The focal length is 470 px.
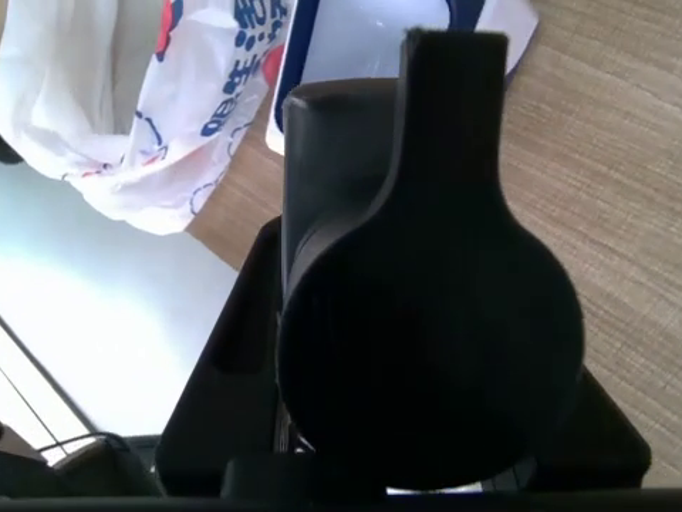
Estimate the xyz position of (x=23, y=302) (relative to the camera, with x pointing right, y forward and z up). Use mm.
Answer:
(-1327, 1890, -193)

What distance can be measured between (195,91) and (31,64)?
224 millimetres

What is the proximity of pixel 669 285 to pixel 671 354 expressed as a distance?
0.030m

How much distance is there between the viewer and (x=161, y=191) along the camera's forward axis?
0.322 metres

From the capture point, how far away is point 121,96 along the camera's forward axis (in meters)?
0.371

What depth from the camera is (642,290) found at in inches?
8.17

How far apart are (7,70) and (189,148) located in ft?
0.673

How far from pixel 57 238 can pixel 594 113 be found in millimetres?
1931

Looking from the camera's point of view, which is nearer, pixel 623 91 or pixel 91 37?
pixel 623 91

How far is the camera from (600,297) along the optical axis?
8.50 inches

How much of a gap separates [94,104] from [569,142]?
0.359m

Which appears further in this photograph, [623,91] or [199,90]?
[199,90]

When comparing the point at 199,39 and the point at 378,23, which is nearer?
the point at 378,23

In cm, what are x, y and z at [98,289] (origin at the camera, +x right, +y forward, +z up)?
(-86.1, 162.2, -11.8)

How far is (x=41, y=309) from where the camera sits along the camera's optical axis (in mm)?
1825

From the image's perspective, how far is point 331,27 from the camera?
7.96 inches

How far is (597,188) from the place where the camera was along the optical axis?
0.213 meters

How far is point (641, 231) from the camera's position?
206 mm

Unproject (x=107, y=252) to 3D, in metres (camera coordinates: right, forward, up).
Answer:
(-0.810, 1.582, 0.013)

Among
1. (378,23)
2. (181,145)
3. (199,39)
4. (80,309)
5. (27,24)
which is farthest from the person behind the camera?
(80,309)

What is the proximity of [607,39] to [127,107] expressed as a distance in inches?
13.12

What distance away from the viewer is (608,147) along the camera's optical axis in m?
0.209

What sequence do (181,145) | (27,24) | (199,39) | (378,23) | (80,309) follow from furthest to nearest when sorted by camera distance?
(80,309), (27,24), (181,145), (199,39), (378,23)
